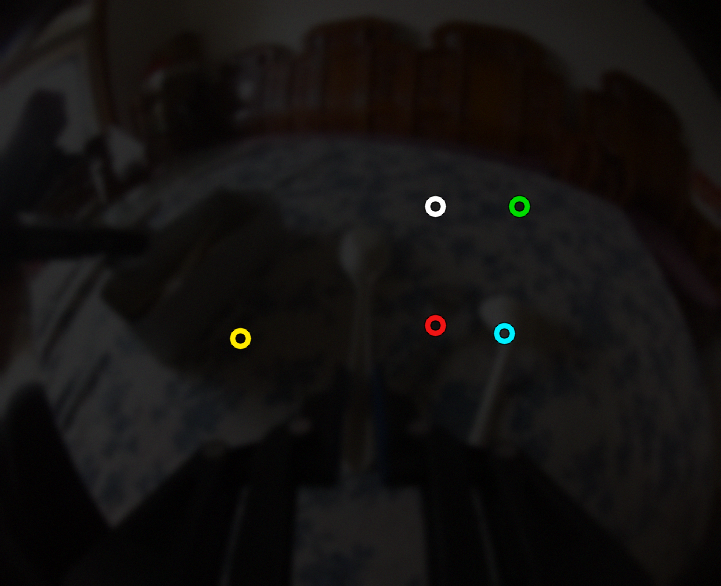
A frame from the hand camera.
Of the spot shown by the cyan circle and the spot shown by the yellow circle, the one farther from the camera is the spot shown by the yellow circle.
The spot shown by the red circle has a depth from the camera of 8.4 inches.
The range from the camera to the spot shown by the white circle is 14.0 inches.
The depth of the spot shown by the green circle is 14.4 inches.
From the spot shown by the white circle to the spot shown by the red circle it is 8.4 inches.
